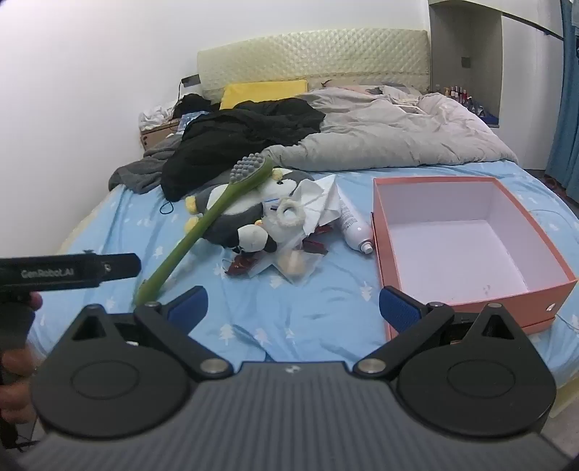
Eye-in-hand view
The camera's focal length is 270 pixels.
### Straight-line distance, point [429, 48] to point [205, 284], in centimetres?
Looks like 220cm.

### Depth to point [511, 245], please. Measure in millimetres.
The depth is 432mm.

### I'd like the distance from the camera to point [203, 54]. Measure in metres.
Approximately 1.78m.

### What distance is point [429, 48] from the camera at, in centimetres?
About 156cm.

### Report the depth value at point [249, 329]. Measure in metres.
That's 0.40m.

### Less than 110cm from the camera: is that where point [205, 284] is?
yes

